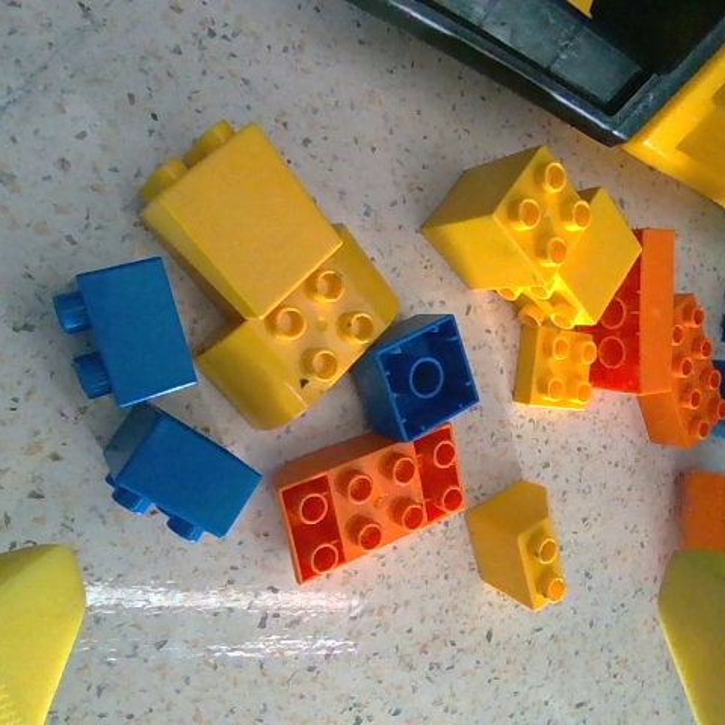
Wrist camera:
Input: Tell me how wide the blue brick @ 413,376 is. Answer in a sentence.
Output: I'd say 0.036 m.
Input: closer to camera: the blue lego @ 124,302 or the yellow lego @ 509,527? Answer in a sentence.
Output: It's the blue lego.
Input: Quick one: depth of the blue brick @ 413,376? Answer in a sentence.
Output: It's 0.192 m away.
